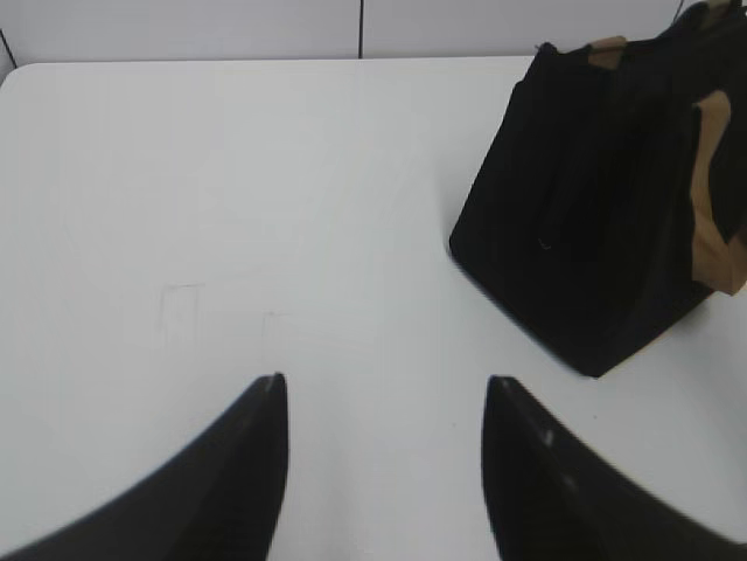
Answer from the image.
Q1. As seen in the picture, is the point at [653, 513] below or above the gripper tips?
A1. The point at [653, 513] appears below the gripper tips in the picture.

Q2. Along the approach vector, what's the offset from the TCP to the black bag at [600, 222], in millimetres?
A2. Around 231 mm to go.

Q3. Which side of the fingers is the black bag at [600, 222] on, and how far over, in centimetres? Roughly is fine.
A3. Should be 13 cm right.

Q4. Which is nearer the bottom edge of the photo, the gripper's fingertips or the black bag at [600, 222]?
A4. The gripper's fingertips are closer to the bottom edge than the black bag at [600, 222].

